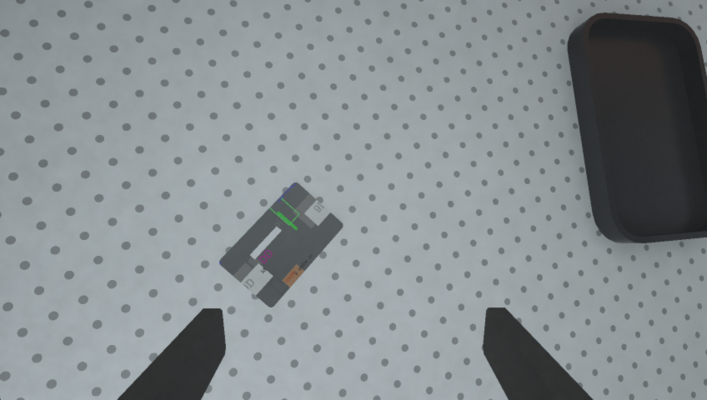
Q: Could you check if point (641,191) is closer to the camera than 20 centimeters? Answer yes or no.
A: no
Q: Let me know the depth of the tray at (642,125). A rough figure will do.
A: Its depth is about 35 centimeters.
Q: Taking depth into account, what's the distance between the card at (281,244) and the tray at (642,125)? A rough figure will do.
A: Best guess: 38 centimeters.
